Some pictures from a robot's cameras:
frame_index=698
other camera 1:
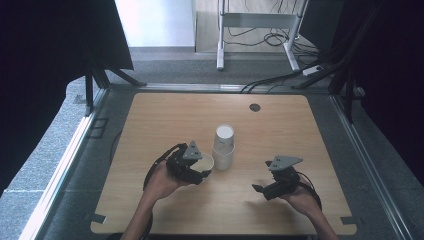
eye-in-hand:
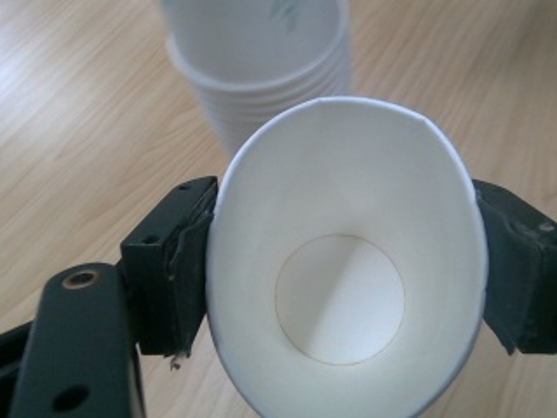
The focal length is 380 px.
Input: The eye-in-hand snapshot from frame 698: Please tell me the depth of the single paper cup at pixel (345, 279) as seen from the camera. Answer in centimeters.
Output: 13.5 cm
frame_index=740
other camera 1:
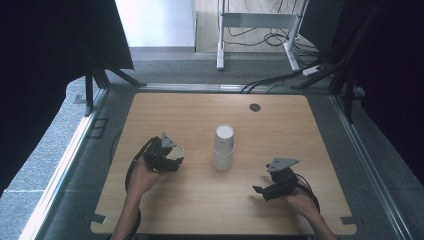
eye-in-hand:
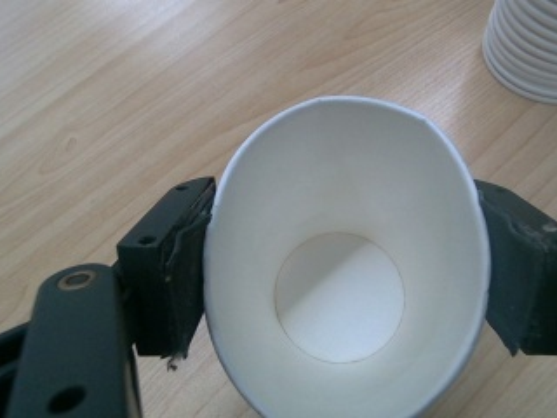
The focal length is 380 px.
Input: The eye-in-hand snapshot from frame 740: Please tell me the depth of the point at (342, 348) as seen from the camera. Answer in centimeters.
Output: 12.5 cm
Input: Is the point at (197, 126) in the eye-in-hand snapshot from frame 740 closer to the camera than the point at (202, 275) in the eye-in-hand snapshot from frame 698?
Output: no
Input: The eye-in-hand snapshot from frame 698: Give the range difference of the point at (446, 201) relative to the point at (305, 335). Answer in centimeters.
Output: -3.5 cm
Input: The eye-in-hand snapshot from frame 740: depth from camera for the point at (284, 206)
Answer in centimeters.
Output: 11.9 cm
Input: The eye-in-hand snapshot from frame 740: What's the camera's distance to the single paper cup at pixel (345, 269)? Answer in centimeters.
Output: 14.1 cm
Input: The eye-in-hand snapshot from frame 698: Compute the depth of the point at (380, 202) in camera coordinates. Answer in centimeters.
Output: 11.7 cm
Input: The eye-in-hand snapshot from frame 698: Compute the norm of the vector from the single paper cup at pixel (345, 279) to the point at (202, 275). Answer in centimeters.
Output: 6.4 cm
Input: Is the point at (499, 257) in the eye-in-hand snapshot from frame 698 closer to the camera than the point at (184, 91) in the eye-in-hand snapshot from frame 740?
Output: yes
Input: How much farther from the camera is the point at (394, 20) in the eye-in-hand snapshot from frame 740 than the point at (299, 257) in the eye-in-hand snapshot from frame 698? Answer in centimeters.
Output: 7.2 cm
